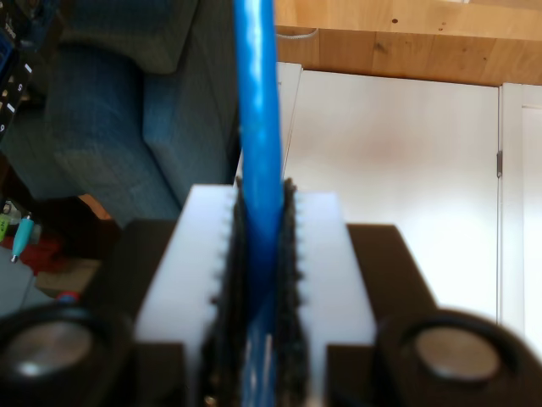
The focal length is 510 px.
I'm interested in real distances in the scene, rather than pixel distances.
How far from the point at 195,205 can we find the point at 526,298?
5.527ft

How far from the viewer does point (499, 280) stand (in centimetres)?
159.8

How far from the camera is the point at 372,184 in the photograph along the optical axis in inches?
69.82

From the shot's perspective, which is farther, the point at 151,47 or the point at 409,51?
the point at 409,51

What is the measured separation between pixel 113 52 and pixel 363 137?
1009mm

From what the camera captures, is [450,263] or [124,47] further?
[450,263]

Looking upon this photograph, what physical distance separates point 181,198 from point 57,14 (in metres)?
0.890

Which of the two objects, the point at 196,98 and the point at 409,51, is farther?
the point at 409,51

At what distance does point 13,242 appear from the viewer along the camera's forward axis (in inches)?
111.13

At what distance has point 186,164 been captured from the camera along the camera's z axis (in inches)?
50.05

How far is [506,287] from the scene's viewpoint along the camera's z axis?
1590 mm

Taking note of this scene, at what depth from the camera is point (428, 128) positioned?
183.9 centimetres

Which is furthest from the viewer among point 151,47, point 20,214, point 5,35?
point 20,214

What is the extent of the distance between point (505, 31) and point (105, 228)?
2.414m

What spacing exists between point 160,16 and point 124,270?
1077 mm

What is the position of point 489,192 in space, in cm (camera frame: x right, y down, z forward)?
(70.3, -2.9, 171.7)

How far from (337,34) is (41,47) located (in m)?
1.469

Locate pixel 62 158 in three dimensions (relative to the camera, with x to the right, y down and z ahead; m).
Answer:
(-0.420, -0.085, 1.016)

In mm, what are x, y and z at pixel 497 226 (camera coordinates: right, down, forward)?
(707, 81, 1669)

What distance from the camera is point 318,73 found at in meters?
1.985

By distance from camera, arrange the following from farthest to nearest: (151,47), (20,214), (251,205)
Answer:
(20,214) → (151,47) → (251,205)

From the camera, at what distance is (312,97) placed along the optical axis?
194.3 cm

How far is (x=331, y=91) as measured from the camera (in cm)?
194.6
